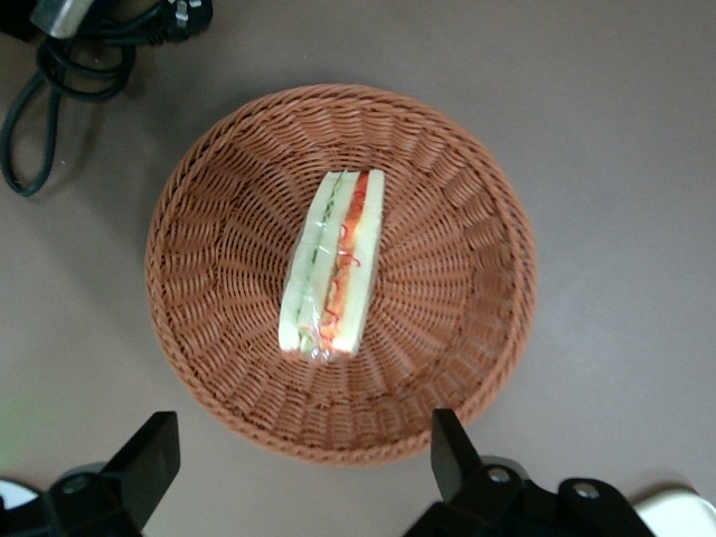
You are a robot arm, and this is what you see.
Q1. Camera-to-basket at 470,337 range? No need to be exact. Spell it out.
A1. thirty-six centimetres

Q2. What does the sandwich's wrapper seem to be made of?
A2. It seems to be made of clear plastic.

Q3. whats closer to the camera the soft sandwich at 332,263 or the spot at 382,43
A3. the soft sandwich at 332,263

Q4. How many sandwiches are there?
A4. Just one

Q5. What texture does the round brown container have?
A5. A woven texture

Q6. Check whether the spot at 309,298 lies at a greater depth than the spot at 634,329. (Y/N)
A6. N

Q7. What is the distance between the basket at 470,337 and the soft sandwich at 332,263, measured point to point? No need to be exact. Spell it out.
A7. fifteen centimetres

